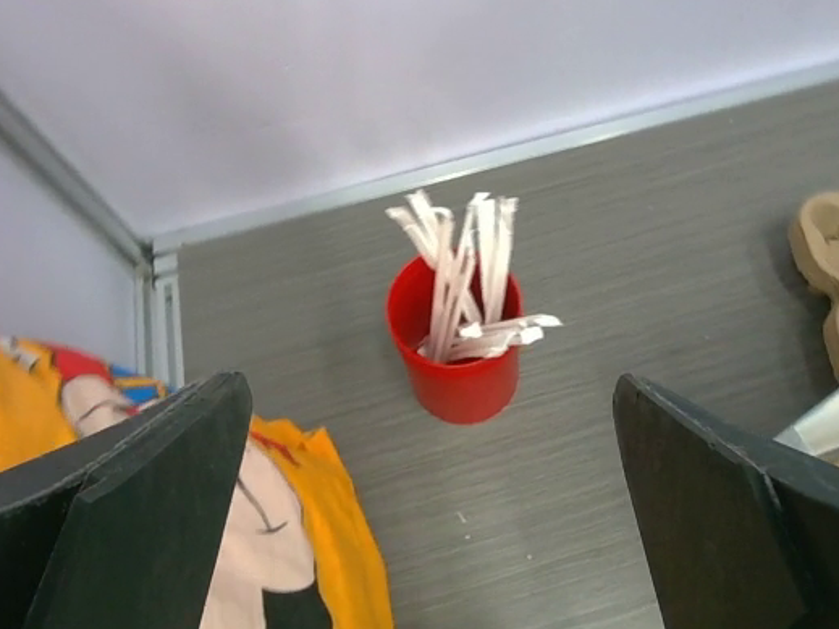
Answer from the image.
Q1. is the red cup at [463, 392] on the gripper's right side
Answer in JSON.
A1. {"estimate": true}

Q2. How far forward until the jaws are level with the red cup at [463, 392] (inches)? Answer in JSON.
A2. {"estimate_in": 7.9}

